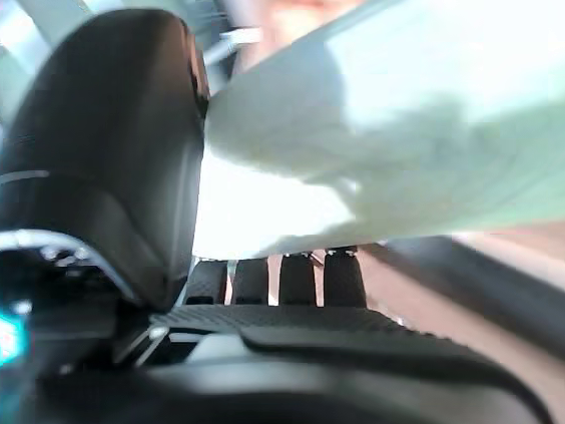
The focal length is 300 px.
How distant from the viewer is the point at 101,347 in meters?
0.05

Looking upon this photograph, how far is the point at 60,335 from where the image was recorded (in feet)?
0.15

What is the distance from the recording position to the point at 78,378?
4.4cm

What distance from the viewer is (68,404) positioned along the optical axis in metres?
0.04

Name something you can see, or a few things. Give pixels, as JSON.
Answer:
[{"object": "lettuce", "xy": [432, 128]}]

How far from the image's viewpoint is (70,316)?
4.8 cm

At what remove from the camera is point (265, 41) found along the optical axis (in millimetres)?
557

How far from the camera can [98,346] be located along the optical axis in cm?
4.7

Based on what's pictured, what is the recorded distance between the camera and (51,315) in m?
0.05
